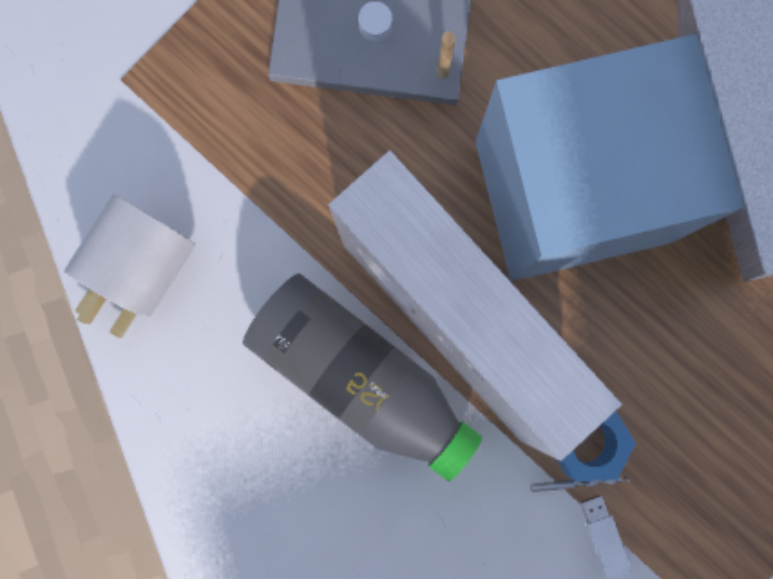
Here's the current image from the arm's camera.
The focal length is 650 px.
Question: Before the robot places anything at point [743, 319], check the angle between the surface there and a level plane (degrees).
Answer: 0

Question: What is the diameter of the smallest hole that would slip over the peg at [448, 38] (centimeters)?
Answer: 0.7

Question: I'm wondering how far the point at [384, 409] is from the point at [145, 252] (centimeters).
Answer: 14.4

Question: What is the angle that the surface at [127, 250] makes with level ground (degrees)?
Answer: 3

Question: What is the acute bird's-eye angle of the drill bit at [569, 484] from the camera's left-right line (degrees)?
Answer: 5

